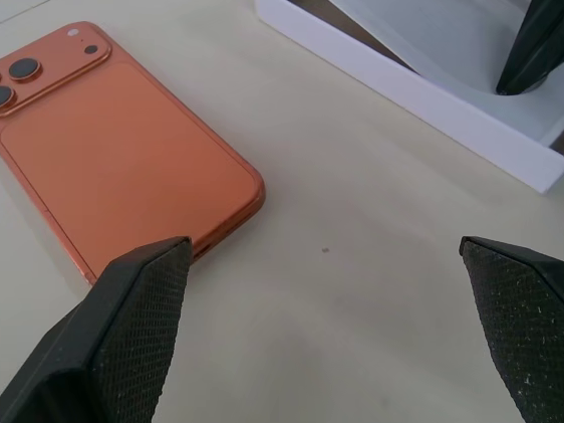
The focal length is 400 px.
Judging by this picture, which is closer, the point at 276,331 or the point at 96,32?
the point at 276,331

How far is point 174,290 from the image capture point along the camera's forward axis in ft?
0.291

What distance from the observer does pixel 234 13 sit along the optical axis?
0.781 feet

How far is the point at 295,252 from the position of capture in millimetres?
159

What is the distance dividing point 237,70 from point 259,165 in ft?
0.212

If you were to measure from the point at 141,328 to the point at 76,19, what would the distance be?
0.837ft

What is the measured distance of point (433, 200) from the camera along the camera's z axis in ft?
0.547

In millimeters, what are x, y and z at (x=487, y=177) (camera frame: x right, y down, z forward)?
(89, -15, 170)

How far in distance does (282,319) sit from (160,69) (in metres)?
0.157

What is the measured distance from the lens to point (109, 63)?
21.3 cm

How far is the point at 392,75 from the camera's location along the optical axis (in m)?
0.183

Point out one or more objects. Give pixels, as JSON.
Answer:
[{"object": "phone", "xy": [109, 143]}]

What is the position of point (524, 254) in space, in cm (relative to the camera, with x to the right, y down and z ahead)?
(4.9, 0.9, 7.9)

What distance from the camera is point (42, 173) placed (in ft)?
0.584

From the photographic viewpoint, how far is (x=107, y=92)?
0.204 meters

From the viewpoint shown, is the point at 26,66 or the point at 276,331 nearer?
the point at 276,331

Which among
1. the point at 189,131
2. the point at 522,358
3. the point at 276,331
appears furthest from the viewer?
the point at 189,131

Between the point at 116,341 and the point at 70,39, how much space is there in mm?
217
